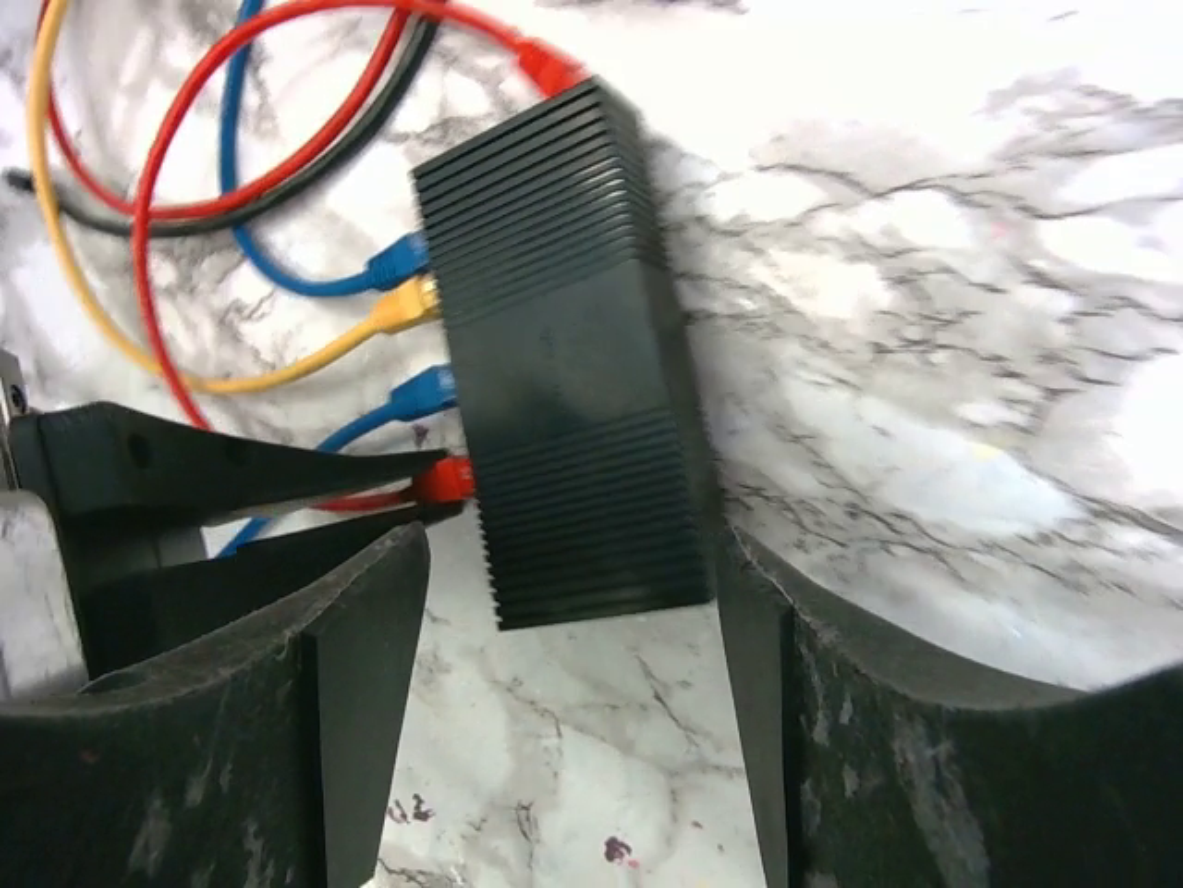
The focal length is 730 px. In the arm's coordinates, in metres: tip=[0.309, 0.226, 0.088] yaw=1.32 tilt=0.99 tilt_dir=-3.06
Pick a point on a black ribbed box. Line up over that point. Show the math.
Black ribbed box: at (594, 463)
Going straight down, the gripper lands at: (656, 529)
Gap right in the picture ~ -0.018 m
Gap up in the picture ~ 0.018 m
Picture right, in the arm's axes = (cos(yaw), sin(yaw)) = (cos(1.32), sin(1.32)) = (0.248, 0.969)
Picture up, in the arm's axes = (-sin(yaw), cos(yaw)) = (-0.969, 0.248)
Move = gap right * picture right + gap up * picture up = -0.018 * (0.248, 0.969) + 0.018 * (-0.969, 0.248) = (-0.022, -0.013) m
Target = tip + move = (0.309, 0.226) + (-0.022, -0.013) = (0.287, 0.213) m
Length of the move = sqrt((-0.022)**2 + (-0.013)**2) = 0.026 m
Already lined up (within 0.02 m)? 0.026 >= 0.02, so no
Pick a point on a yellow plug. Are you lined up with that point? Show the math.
Yellow plug: at (413, 304)
Going straight down, the gripper lands at: (656, 529)
Gap right in the picture ~ -0.083 m
Gap up in the picture ~ 0.072 m
Picture right, in the arm's axes = (cos(yaw), sin(yaw)) = (cos(1.32), sin(1.32)) = (0.248, 0.969)
Picture up, in the arm's axes = (-sin(yaw), cos(yaw)) = (-0.969, 0.248)
Move = gap right * picture right + gap up * picture up = -0.083 * (0.248, 0.969) + 0.072 * (-0.969, 0.248) = (-0.090, -0.063) m
Target = tip + move = (0.309, 0.226) + (-0.090, -0.063) = (0.219, 0.163) m
Length of the move = sqrt((-0.090)**2 + (-0.063)**2) = 0.110 m
Lined up (within 0.02 m)? 0.110 >= 0.02, so no
